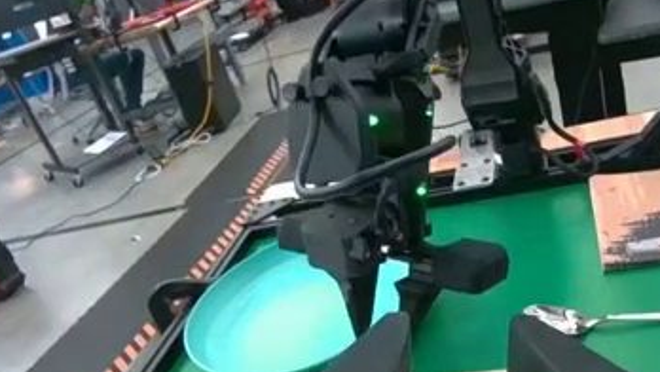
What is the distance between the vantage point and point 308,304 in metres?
0.773

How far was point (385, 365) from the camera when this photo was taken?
8.1cm

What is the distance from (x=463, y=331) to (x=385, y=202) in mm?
252

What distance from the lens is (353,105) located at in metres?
0.450

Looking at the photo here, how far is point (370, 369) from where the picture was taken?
0.080 metres

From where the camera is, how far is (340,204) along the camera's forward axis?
1.497 ft

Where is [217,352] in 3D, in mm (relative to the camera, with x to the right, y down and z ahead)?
(-127, 191, 712)

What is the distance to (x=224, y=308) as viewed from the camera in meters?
0.800

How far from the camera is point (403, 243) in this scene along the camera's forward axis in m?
0.441

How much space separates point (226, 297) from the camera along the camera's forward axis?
0.813 m

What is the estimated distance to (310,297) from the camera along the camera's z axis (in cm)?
79.3

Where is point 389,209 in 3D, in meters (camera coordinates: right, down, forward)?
(0.043, 0.017, 0.434)

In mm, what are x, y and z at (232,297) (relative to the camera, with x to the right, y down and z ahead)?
(-126, 147, 820)
